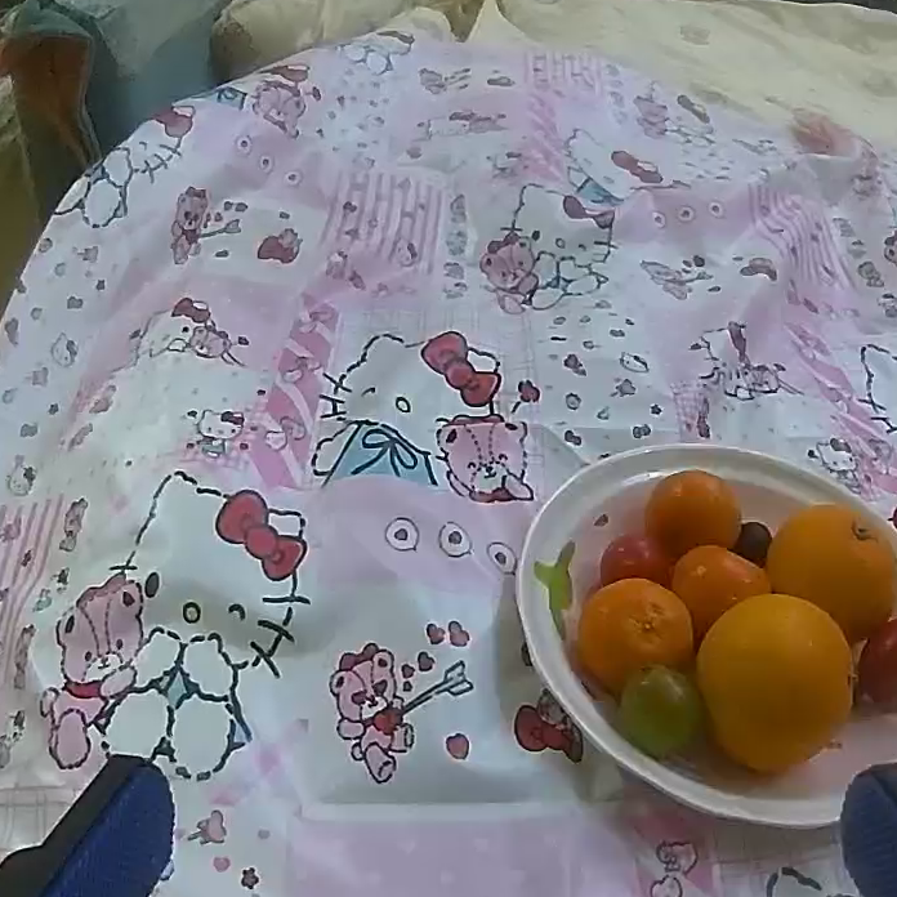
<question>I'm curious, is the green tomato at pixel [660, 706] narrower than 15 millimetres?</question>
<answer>nope</answer>
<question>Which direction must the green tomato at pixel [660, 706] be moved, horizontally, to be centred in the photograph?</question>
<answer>left</answer>
